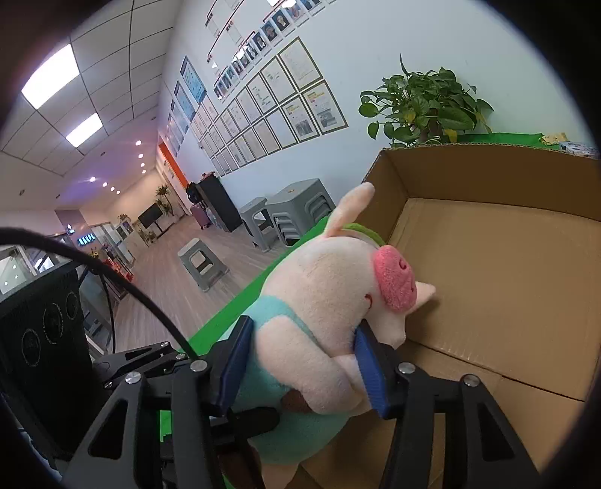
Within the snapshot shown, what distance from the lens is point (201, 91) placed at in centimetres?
180.2

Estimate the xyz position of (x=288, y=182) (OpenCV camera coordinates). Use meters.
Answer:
(-0.138, -0.736, 2.084)

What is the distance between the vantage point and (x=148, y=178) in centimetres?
511.5

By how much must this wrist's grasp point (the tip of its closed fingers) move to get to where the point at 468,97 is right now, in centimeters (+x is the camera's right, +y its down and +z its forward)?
(64.7, -68.0, 42.0)

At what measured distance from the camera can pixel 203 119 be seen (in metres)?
2.207

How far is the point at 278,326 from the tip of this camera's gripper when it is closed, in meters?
0.031

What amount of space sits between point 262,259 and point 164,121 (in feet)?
11.376

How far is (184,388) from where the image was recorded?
0.062 m

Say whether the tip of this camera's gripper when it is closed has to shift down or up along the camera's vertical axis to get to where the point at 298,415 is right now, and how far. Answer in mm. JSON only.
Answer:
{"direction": "down", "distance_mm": 41}

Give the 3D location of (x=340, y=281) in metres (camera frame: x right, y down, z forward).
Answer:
(0.018, 0.010, 0.110)

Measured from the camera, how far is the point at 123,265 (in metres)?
4.824

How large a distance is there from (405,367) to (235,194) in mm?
3299

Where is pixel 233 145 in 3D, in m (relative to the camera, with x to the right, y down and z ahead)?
(-0.771, -1.273, 2.235)

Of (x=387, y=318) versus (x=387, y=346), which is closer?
(x=387, y=346)

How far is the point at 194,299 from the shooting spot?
7.184ft

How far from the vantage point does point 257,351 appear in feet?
0.327

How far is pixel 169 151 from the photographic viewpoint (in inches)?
159.23

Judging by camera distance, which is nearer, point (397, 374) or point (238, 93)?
point (397, 374)

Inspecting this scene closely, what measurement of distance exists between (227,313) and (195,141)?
3.304 metres

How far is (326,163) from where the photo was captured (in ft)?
5.260

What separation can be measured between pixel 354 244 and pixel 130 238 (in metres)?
7.073

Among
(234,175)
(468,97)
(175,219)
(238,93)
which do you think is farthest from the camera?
(175,219)

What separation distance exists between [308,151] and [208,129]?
61.38 inches

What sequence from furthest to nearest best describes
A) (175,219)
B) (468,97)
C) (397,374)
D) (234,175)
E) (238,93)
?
(175,219) > (234,175) > (238,93) > (468,97) > (397,374)

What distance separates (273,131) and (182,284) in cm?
212.4

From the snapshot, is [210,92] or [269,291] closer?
[269,291]

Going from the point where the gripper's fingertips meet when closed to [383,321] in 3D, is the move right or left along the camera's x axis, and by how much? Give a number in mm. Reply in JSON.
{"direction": "right", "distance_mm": 43}
